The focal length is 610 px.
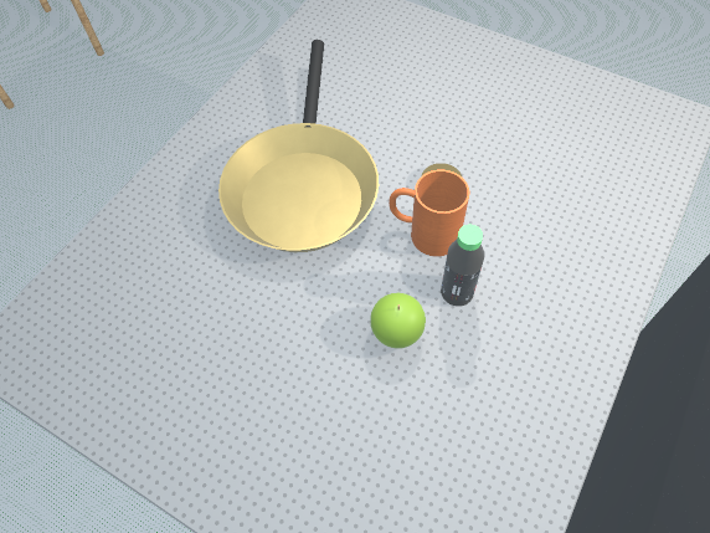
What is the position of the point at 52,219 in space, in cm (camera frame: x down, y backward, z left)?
(-15.1, -196.5, 95.7)

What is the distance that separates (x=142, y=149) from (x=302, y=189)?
133.6 cm

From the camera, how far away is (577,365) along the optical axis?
0.808 metres

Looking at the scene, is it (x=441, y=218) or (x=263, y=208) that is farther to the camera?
(x=263, y=208)

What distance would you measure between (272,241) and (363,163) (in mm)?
188

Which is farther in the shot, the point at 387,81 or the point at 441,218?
the point at 387,81

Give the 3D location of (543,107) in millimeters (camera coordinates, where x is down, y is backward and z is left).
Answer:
(-274, -1043, -325)

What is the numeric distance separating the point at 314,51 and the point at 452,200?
14.46 inches

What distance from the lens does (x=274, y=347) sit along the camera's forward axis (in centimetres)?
83.5

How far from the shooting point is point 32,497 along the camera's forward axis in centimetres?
154.2

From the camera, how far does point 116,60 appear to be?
233.2cm

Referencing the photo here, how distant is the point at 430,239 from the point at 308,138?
0.278m

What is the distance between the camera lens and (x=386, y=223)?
0.932 m

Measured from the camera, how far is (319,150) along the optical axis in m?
0.996

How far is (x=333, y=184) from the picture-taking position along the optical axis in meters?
0.967

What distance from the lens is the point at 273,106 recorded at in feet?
3.485
